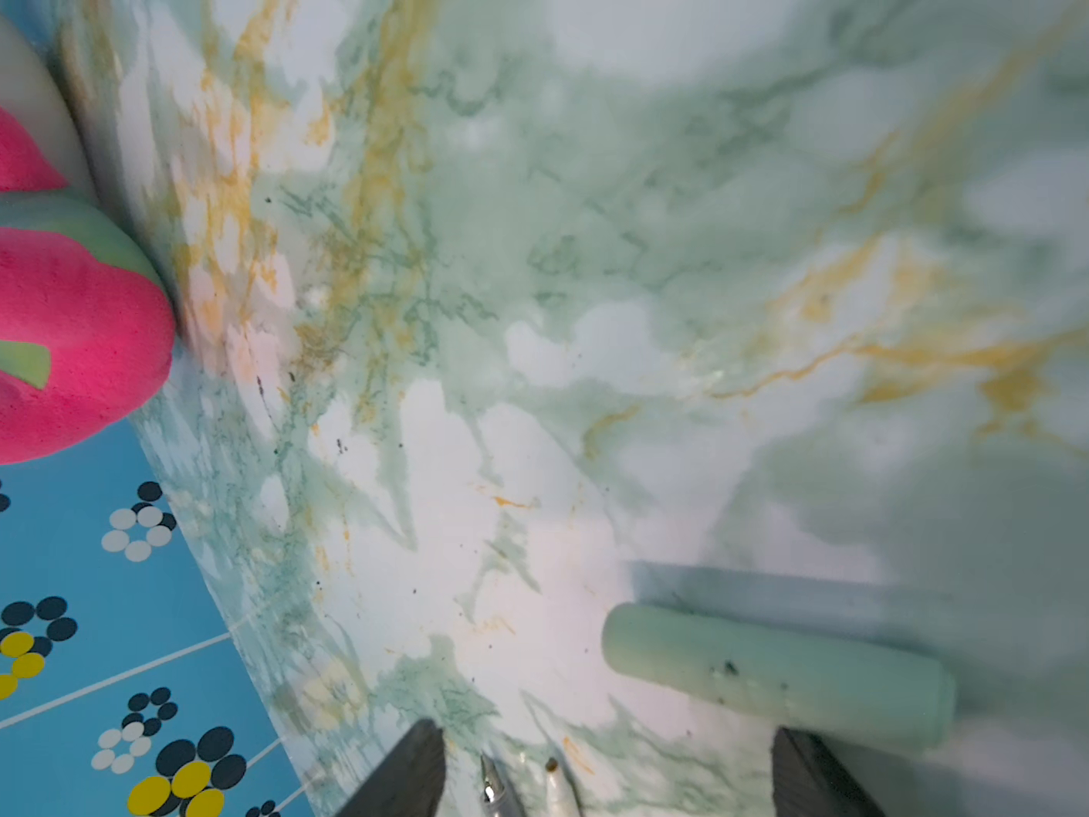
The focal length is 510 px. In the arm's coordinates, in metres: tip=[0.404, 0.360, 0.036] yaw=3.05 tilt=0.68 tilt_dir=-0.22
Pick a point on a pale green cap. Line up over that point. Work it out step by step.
Pale green cap: at (780, 682)
Where the gripper would land: (646, 694)
Offset right in the image ≈ 0.025 m
Offset up in the image ≈ 0.018 m
Image right, in the arm's axes = (cos(yaw), sin(yaw)) = (cos(3.05), sin(3.05)) = (-0.996, 0.091)
Image up, in the arm's axes = (-sin(yaw), cos(yaw)) = (-0.091, -0.996)
Move = offset right · image right + offset up · image up = 0.025 · (-0.996, 0.091) + 0.018 · (-0.091, -0.996) = (-0.027, -0.016) m
Goal = tip + move = (0.404, 0.360) + (-0.027, -0.016) = (0.377, 0.344) m
Length of the move = √((-0.027)² + (-0.016)²) = 0.031 m
Lined up already (within 0.02 m)? 0.031 ≥ 0.02, so no
